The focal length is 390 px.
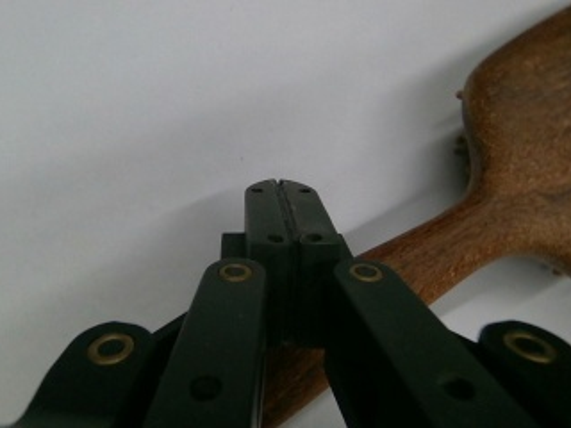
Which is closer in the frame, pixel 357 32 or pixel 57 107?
pixel 57 107

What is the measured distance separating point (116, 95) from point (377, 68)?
0.095 meters

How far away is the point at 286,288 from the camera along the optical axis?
0.075 metres

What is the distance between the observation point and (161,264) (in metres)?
0.114

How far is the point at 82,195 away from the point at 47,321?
0.126 ft

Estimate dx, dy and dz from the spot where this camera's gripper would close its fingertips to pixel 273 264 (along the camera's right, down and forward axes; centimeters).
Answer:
(-0.2, 0.8, -3.7)

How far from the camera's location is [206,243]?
11.8 centimetres

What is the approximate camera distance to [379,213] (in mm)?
132

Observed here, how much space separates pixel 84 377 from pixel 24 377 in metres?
0.070

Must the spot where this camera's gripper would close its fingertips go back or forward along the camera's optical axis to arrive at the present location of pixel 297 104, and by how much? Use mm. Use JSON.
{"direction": "forward", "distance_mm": 26}

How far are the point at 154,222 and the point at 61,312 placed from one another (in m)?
0.037

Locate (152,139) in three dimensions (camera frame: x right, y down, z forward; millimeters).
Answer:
(-44, -24, 124)

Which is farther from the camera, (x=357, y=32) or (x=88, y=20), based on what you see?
(x=357, y=32)

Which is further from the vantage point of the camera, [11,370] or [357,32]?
[357,32]

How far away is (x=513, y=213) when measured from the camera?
9.5 centimetres

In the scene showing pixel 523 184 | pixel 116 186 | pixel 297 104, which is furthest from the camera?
pixel 297 104

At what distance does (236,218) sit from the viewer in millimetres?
123

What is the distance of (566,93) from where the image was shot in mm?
101

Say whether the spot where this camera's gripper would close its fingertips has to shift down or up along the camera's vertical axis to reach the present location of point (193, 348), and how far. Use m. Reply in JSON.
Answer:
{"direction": "down", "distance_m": 0.016}

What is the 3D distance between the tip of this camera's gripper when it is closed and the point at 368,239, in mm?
32

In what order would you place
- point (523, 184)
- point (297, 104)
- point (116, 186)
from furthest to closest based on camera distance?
point (297, 104) → point (116, 186) → point (523, 184)

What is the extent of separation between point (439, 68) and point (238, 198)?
0.095m

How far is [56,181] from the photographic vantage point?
0.375 ft

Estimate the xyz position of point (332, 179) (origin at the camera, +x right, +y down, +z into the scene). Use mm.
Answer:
(16, -12, 132)

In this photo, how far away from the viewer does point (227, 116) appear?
13.2 centimetres

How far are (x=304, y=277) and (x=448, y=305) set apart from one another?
74 mm

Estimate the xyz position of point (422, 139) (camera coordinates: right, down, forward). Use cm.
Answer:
(4.9, -2.7, 14.3)
